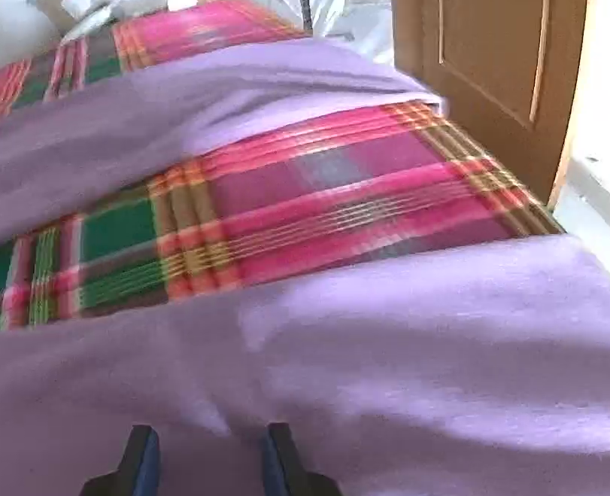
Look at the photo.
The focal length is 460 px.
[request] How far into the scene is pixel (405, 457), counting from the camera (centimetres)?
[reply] 11.6
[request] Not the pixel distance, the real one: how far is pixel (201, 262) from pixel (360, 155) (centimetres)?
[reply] 10.2
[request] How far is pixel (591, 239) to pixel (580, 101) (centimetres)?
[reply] 41.0
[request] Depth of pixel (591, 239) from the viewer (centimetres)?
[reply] 120.5
